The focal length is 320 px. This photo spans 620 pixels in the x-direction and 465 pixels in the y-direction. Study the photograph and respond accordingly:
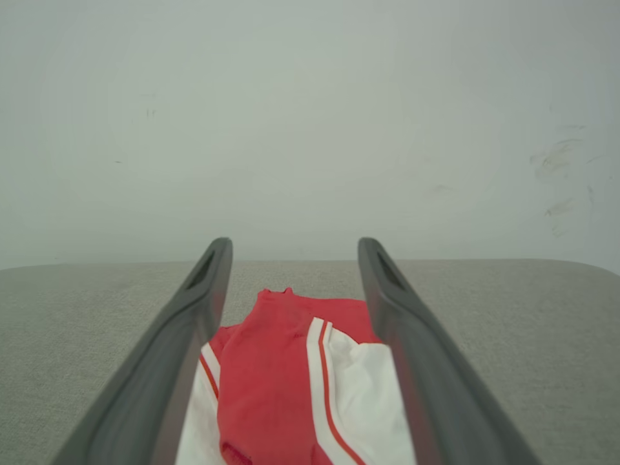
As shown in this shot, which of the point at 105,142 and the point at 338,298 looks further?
the point at 105,142

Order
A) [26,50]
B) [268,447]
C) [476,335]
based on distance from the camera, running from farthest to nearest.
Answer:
[26,50] → [476,335] → [268,447]

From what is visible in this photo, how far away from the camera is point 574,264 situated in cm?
46.9

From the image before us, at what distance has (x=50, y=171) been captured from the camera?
0.689m

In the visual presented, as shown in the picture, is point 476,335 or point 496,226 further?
point 496,226

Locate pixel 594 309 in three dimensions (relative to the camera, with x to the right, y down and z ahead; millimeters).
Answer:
(314, 85, 352)

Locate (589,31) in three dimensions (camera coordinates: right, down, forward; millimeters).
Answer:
(433, -310, 479)

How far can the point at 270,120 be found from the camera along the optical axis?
59.0 cm

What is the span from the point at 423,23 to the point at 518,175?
311 millimetres

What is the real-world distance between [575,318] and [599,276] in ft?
0.445

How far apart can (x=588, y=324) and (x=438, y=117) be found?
0.379 meters

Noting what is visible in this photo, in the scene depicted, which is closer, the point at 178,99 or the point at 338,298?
the point at 338,298

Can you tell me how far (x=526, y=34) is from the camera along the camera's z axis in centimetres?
49.2

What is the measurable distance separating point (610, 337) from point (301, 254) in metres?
0.496

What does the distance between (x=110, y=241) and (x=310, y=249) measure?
1.617 ft

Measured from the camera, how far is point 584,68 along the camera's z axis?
498mm

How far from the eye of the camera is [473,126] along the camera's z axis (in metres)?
0.554

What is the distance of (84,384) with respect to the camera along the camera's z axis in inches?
11.14

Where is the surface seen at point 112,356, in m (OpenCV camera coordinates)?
(-0.207, 0.130, 0.316)

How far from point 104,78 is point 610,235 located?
1025 millimetres

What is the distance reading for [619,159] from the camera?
1.773 feet

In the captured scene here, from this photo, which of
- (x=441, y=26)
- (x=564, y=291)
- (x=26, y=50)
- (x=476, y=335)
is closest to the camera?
(x=476, y=335)

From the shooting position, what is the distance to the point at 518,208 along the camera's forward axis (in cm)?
59.6
